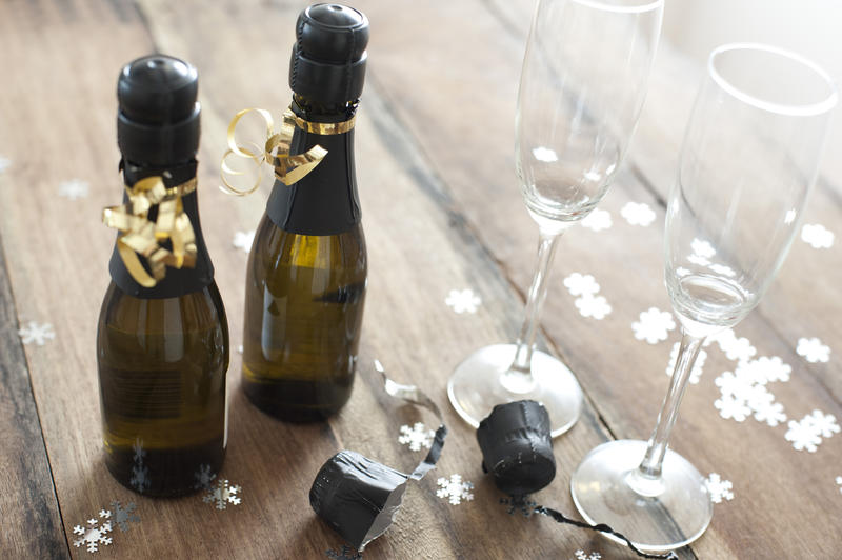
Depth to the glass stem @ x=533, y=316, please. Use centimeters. About 72.3 centimeters.
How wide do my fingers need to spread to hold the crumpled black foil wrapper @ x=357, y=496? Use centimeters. About 3.6 centimeters.
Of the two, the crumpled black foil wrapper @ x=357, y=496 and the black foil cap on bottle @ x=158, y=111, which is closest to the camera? The black foil cap on bottle.
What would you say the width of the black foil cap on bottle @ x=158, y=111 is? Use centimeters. About 4.2 centimeters.
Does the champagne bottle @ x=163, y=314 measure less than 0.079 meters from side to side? Yes.
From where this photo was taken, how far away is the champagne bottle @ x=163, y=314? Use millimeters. About 619 millimeters.
